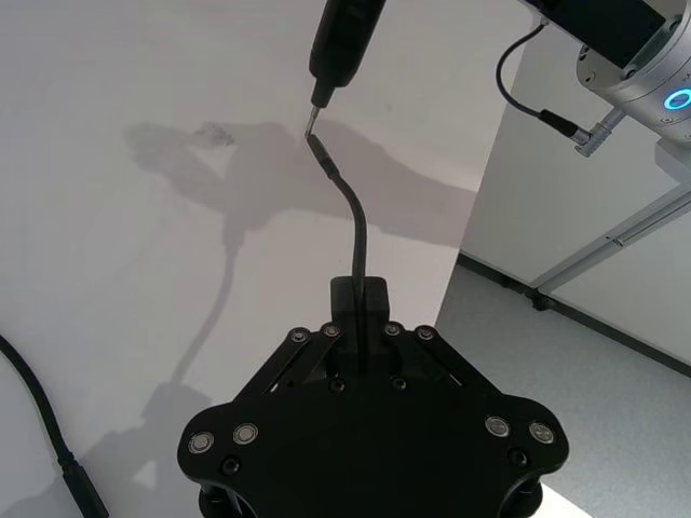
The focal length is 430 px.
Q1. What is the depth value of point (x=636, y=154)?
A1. Around 0.838 metres.

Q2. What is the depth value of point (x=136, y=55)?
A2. Around 0.370 metres.

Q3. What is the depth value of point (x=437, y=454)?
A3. Around 0.100 metres.

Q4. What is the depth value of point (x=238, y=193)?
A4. Around 0.335 metres.

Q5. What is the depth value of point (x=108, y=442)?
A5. Around 0.212 metres.

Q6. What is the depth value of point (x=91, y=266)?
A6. Around 0.255 metres.

